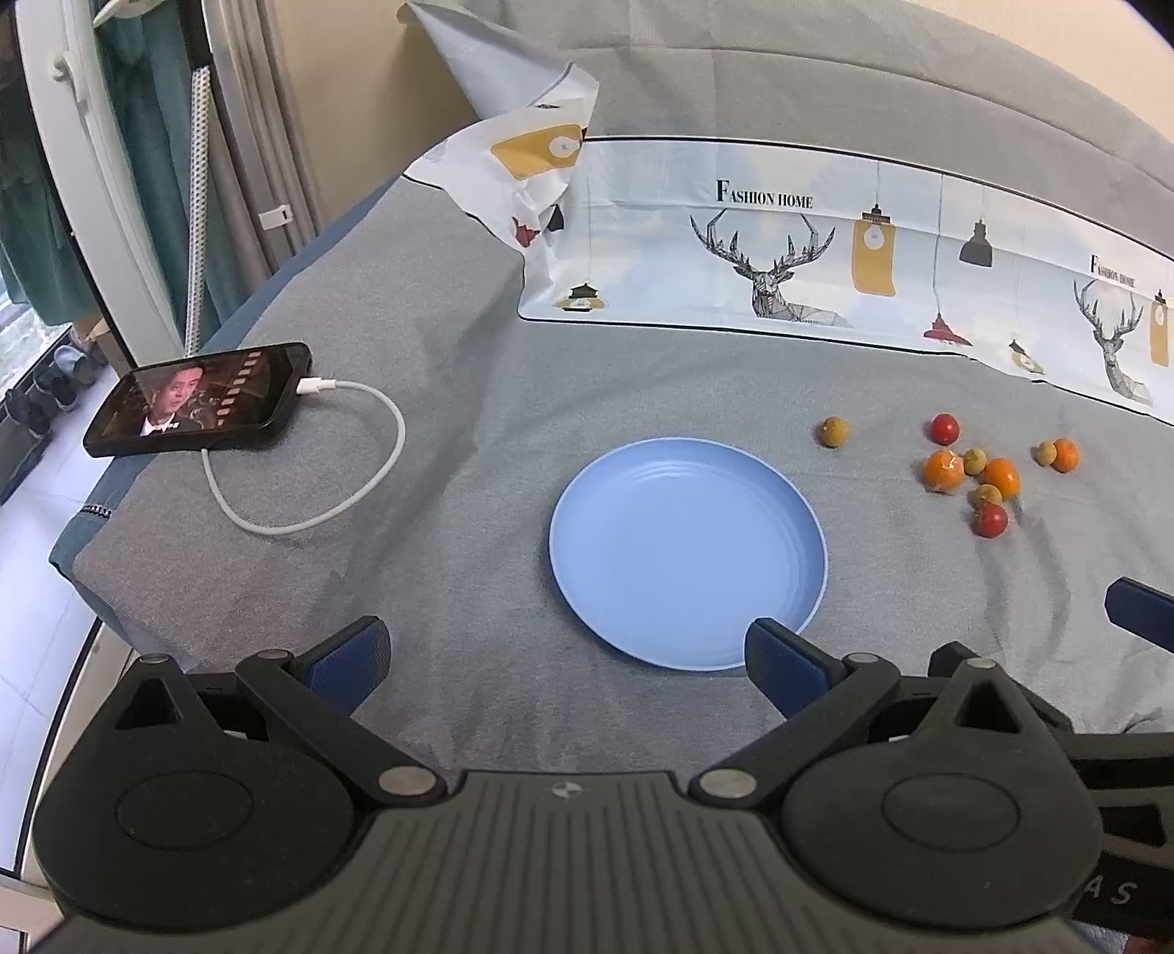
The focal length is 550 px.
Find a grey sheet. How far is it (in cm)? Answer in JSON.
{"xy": [499, 680], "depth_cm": 33.0}
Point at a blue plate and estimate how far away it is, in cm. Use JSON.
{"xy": [679, 541], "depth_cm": 39.3}
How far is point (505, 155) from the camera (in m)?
0.537
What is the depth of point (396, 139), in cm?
76.4
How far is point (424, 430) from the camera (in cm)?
36.6
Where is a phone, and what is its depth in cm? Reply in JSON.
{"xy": [230, 398], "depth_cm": 26.0}
